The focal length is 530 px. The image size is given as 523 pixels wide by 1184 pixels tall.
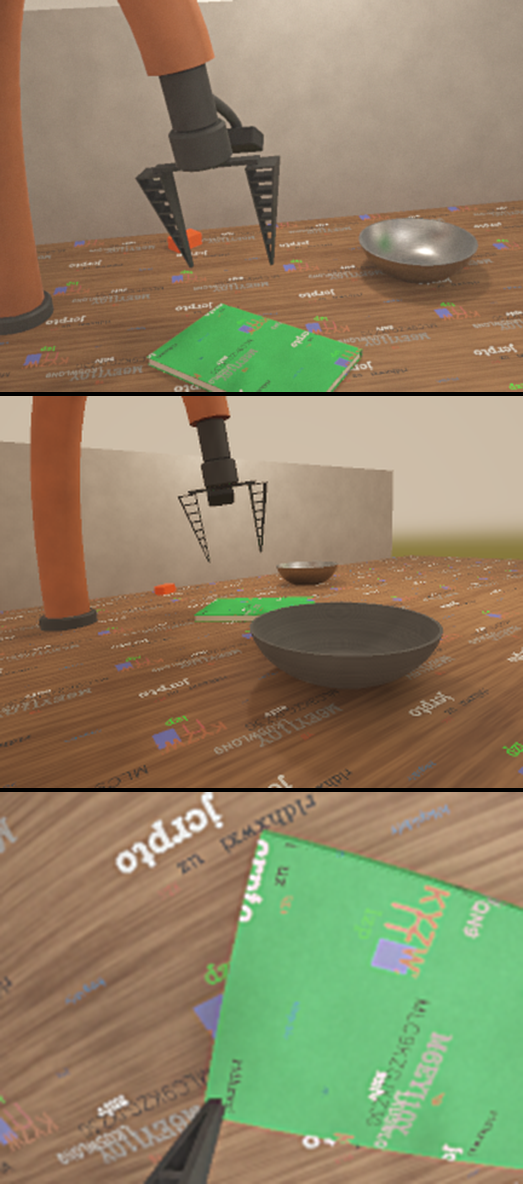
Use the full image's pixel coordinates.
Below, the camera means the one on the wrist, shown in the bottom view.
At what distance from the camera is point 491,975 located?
0.209 metres

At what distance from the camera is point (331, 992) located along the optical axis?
8.70 inches

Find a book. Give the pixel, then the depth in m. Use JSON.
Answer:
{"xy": [418, 1010], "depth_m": 0.221}

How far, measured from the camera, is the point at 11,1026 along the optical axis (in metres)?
0.259

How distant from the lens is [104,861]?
21.6cm

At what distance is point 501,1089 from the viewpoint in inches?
9.26
